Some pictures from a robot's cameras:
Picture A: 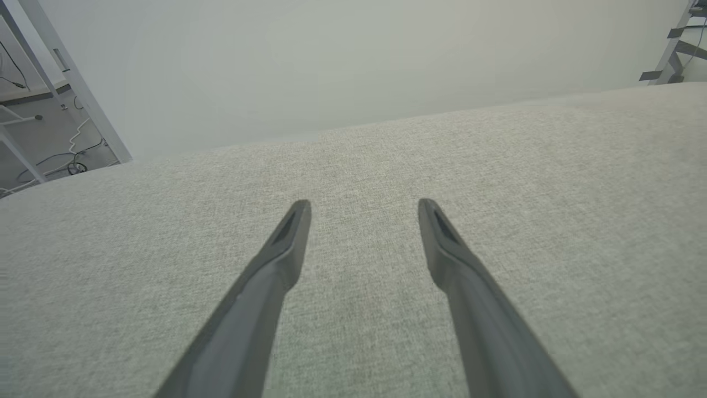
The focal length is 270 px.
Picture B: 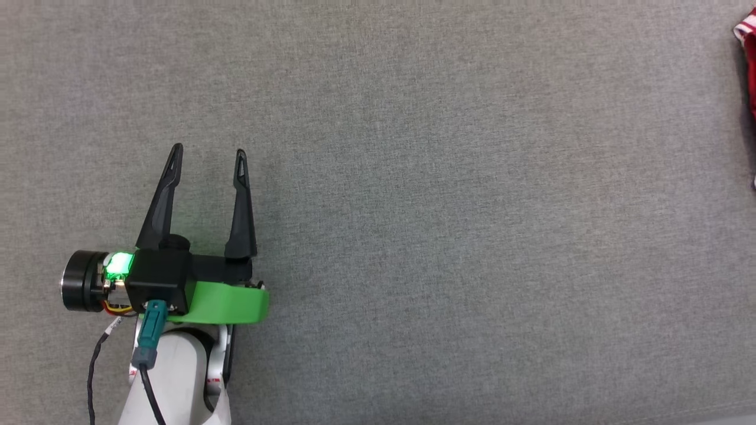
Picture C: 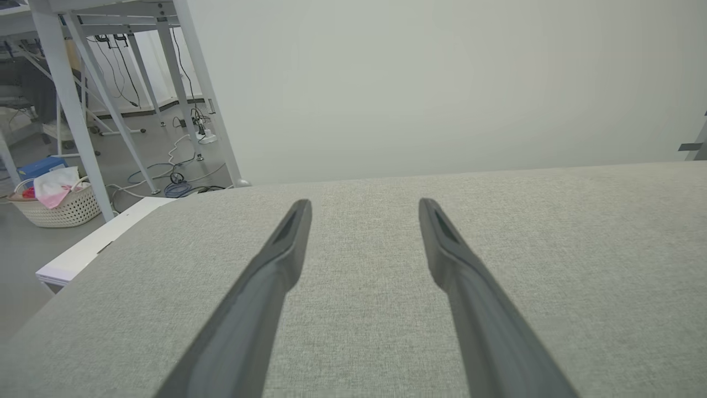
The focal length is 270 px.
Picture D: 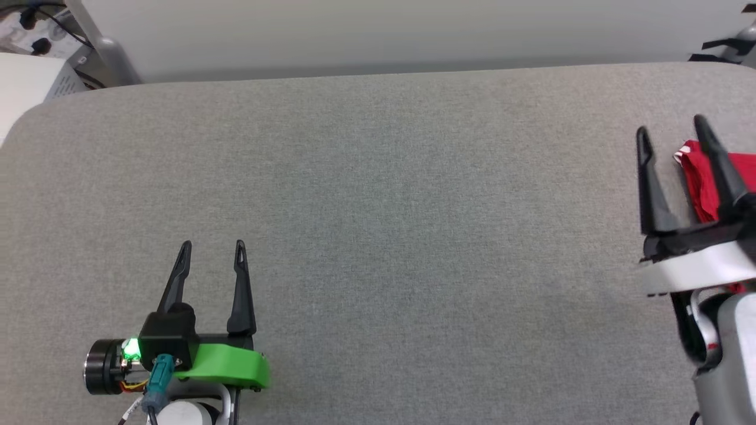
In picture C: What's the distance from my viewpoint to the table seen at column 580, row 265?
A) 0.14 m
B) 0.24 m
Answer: B
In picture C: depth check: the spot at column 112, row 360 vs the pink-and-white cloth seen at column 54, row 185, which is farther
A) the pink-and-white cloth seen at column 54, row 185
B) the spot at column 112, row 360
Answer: A
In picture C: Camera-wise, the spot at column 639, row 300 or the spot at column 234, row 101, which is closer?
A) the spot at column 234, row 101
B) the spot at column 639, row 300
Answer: B
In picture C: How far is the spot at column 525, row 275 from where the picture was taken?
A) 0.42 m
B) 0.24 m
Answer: B
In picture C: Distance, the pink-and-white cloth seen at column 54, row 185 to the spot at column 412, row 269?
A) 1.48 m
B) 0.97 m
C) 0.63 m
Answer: A
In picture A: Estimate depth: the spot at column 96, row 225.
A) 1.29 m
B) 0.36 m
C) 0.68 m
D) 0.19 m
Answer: D
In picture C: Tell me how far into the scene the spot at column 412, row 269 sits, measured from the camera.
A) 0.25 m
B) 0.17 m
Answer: A
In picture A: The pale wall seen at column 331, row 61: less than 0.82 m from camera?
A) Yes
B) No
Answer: A
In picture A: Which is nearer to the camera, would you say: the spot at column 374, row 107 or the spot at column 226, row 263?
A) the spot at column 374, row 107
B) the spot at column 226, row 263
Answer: B
